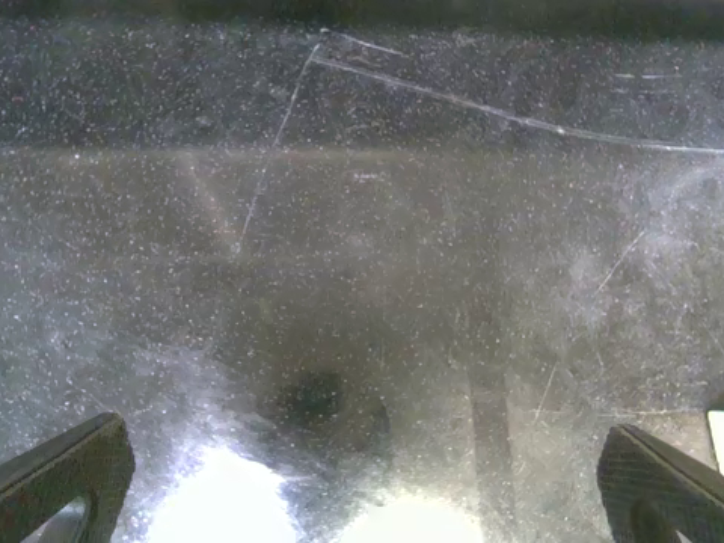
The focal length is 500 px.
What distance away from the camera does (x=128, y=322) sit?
0.241 m

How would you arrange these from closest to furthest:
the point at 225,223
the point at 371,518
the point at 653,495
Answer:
the point at 653,495 < the point at 371,518 < the point at 225,223

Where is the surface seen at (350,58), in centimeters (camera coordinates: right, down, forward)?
(-0.7, -12.6, 29.1)

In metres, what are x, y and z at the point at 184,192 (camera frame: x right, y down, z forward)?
(-0.094, -0.042, 0.261)

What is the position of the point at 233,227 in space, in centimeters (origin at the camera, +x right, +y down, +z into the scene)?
(-6.7, -2.3, 25.9)

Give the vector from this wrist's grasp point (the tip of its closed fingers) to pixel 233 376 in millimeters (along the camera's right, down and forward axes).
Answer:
(-64, 19, 141)

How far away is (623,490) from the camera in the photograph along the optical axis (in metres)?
0.089

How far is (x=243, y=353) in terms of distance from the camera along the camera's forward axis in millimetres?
243

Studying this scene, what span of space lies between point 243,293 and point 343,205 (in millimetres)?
70

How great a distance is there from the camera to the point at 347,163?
0.900 feet

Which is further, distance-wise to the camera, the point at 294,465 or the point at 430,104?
the point at 430,104

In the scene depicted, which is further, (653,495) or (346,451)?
(346,451)

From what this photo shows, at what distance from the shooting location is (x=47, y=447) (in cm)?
7.8

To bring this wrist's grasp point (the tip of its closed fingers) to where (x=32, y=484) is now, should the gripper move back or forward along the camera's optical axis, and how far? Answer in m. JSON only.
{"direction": "back", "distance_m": 0.029}

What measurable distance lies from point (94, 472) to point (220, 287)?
0.562 feet

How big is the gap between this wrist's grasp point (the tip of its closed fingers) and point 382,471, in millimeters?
150

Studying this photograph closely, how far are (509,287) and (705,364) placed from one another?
115mm

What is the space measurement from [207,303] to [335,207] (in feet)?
0.274

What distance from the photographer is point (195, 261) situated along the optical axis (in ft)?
0.829

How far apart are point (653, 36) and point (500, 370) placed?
243 millimetres

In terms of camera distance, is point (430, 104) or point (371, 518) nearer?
point (371, 518)

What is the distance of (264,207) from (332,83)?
85 mm

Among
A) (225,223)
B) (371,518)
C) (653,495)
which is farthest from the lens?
(225,223)

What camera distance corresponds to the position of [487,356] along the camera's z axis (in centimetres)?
25.4

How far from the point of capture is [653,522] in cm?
8.0

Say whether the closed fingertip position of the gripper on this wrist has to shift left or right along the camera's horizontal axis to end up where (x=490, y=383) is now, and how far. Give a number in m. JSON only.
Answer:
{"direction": "right", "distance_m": 0.065}

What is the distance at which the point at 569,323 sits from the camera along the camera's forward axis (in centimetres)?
26.3
